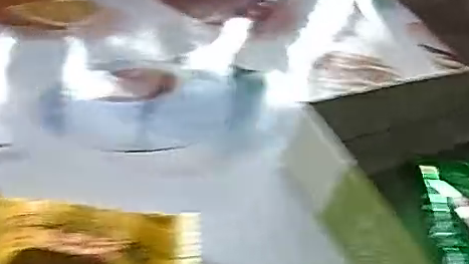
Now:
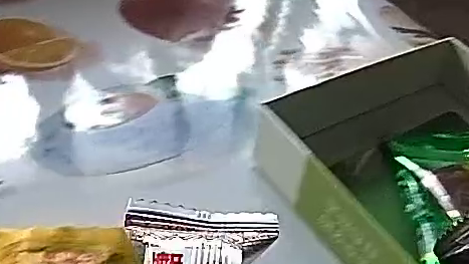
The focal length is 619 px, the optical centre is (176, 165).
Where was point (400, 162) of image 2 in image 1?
[431, 185]
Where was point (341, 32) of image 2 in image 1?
[369, 41]
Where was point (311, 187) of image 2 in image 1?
[345, 198]
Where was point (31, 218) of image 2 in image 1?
[39, 189]
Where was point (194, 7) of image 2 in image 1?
out of view
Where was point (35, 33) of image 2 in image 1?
out of view
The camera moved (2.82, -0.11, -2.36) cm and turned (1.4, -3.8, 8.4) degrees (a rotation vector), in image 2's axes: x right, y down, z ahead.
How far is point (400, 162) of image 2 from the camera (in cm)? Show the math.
Match in image 1: (431, 185)
Lens distortion: too large to triangulate
Depth by eye ≈ 27.8 cm
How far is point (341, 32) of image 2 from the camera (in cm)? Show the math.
Match in image 1: (369, 41)
Lens distortion: too large to triangulate
Depth by eye ≈ 40.3 cm
